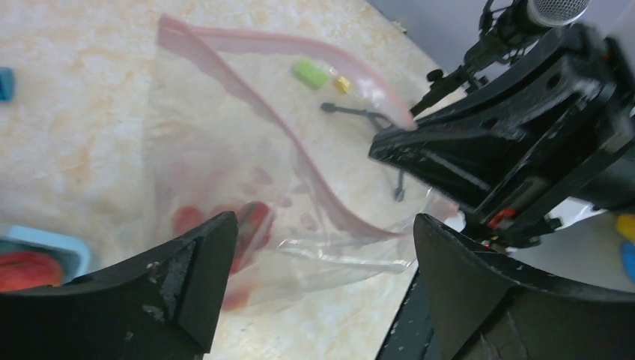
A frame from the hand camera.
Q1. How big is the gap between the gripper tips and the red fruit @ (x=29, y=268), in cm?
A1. Around 31.0 cm

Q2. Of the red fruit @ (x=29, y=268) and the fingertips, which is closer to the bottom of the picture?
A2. The red fruit @ (x=29, y=268)

